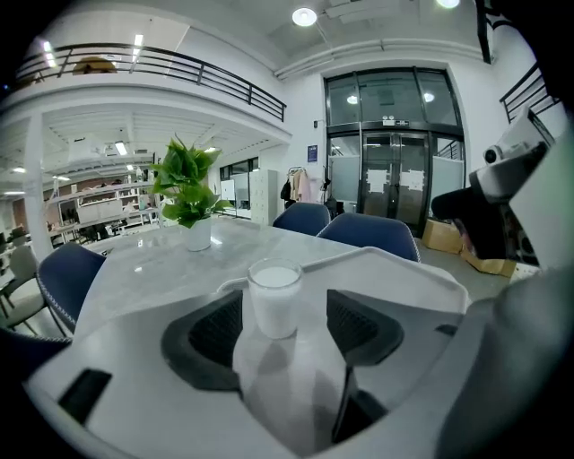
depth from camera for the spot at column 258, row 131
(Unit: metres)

2.761 metres

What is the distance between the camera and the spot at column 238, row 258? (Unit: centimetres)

34.5 centimetres

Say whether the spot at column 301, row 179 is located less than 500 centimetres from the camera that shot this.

yes

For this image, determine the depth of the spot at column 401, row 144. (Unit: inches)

89.3 inches

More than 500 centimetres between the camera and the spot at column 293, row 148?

no

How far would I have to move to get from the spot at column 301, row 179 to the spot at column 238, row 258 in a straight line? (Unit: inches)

121.7 inches

